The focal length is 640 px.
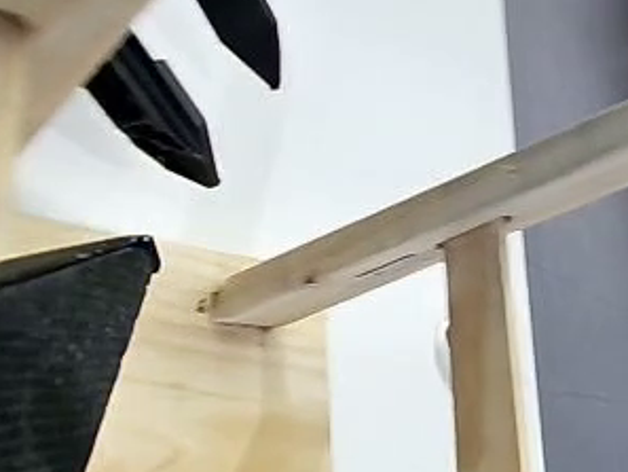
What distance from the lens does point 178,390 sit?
0.284 m

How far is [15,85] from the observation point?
138 millimetres

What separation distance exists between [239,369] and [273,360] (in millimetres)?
21

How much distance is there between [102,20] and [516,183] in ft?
0.421

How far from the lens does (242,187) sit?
0.377 metres

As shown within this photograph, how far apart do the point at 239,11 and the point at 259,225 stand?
0.407 ft

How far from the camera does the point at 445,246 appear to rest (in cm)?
23.0

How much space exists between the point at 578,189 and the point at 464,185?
4.0 cm

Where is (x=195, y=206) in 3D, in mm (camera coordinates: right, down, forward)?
(-59, -15, 349)

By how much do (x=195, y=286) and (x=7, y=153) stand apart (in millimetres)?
176

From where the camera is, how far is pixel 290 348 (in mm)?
336

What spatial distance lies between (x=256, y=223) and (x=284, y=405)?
107 mm

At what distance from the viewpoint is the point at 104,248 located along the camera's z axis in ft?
0.304

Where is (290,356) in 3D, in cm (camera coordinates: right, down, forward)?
(-1.1, 6.1, 33.4)

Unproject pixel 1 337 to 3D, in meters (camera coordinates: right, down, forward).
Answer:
(-0.031, 0.010, 0.073)

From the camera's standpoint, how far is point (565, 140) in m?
0.193

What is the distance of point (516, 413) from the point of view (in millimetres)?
203

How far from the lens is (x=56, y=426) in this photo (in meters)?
0.083
